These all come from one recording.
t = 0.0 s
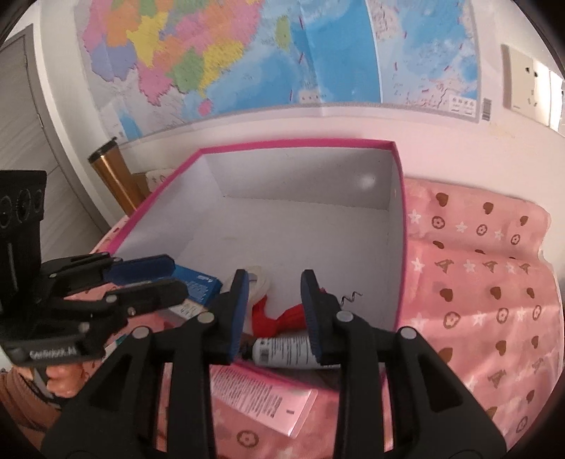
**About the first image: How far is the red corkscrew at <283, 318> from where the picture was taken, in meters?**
Looking through the camera, the red corkscrew at <283, 318> is about 0.195 m away.

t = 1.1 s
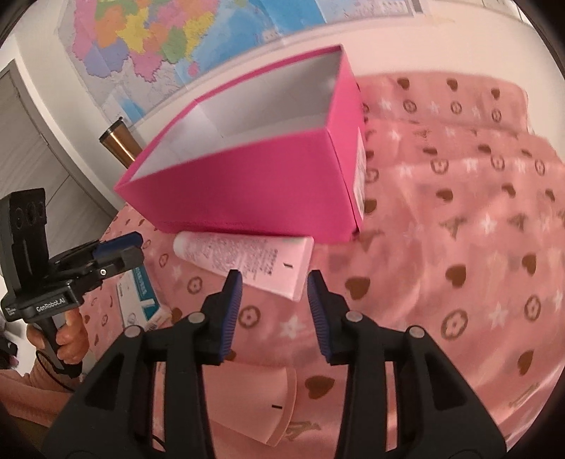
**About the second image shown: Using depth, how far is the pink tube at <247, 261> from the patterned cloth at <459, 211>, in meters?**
The pink tube at <247, 261> and the patterned cloth at <459, 211> sit about 0.187 m from each other.

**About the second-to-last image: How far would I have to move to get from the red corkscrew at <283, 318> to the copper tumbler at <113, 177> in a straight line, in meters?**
The vector from the red corkscrew at <283, 318> to the copper tumbler at <113, 177> has a length of 0.463 m.

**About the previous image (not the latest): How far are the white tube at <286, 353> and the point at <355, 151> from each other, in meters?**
The Euclidean distance from the white tube at <286, 353> to the point at <355, 151> measures 0.221 m.

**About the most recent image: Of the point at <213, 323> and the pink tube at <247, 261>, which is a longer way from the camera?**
As for the point at <213, 323> and the pink tube at <247, 261>, the farther away is the pink tube at <247, 261>.

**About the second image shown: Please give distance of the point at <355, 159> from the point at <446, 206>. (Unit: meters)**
Going straight from the point at <355, 159> to the point at <446, 206> covers 0.091 m.

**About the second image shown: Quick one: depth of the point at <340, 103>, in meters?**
From where the picture was taken, the point at <340, 103> is about 0.119 m away.

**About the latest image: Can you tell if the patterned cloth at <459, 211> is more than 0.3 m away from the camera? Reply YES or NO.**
NO.

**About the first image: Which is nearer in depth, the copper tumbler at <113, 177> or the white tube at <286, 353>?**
Of the copper tumbler at <113, 177> and the white tube at <286, 353>, the lower depth value goes to the white tube.

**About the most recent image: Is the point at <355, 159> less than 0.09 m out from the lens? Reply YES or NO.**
NO.

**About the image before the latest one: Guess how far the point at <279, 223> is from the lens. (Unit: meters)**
From where the picture was taken, the point at <279, 223> is about 0.312 m away.

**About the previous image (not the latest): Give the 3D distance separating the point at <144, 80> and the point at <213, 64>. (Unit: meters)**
From the point at <144, 80> to the point at <213, 64> it is 0.200 m.

